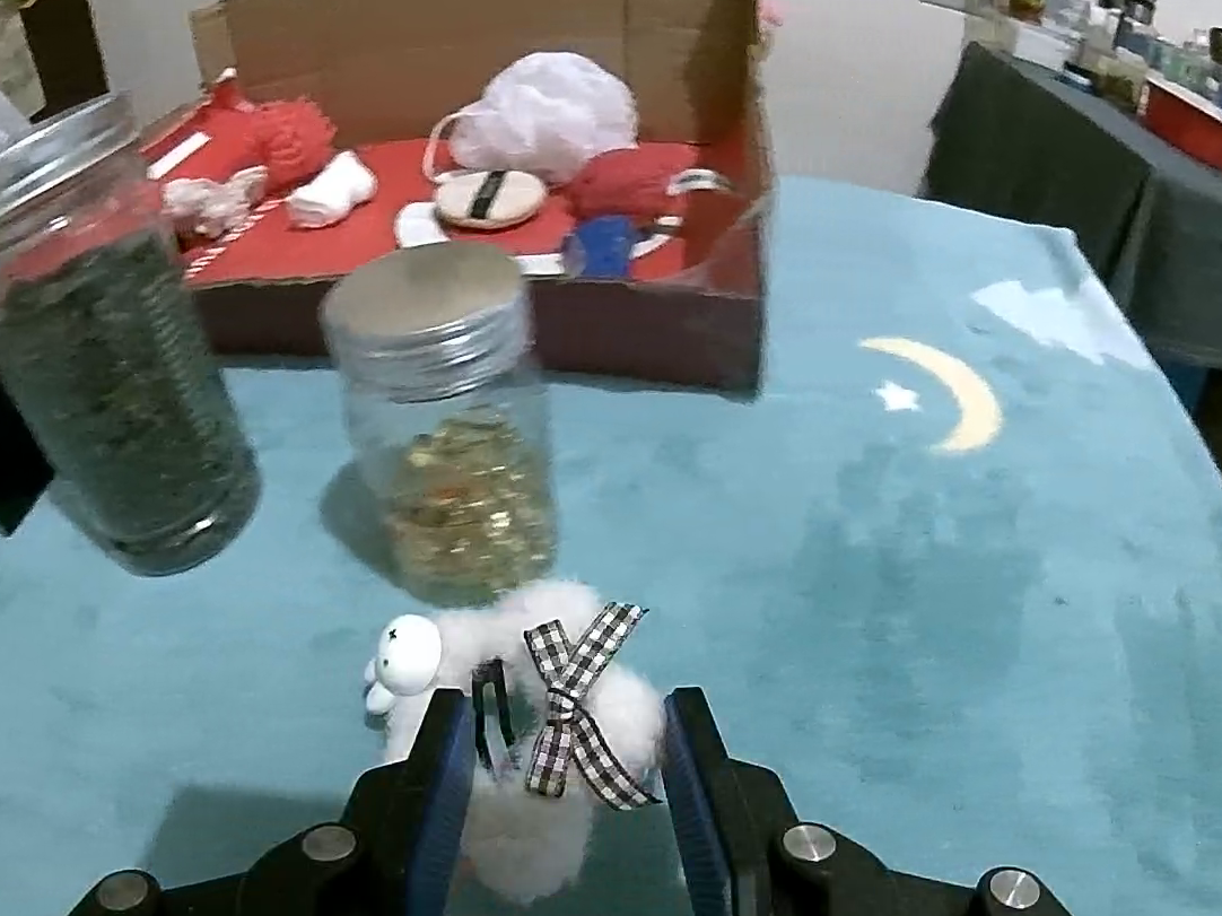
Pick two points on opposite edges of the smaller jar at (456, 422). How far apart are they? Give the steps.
Physical size ≈ 4.2 cm
Edge pixels: (352, 443), (547, 404)
Apparent size = √((547 - 352)² + (443 - 404)²) = 199 px
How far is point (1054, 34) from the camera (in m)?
0.688
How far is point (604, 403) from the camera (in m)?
0.218
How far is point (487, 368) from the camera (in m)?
0.125
